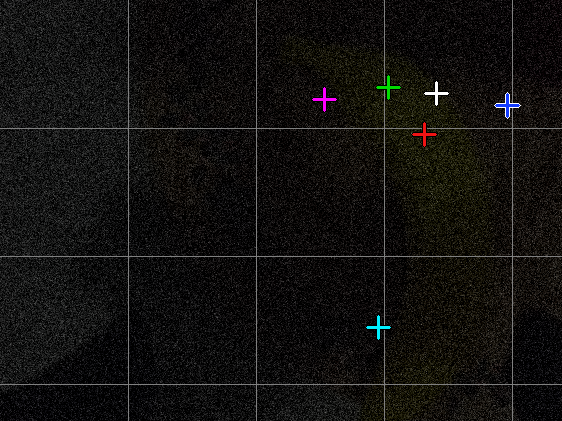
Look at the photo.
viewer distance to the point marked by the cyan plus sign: 21.3 cm
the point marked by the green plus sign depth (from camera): 18.4 cm
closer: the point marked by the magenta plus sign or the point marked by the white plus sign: the point marked by the white plus sign
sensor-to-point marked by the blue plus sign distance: 21.5 cm
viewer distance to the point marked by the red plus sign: 18.2 cm
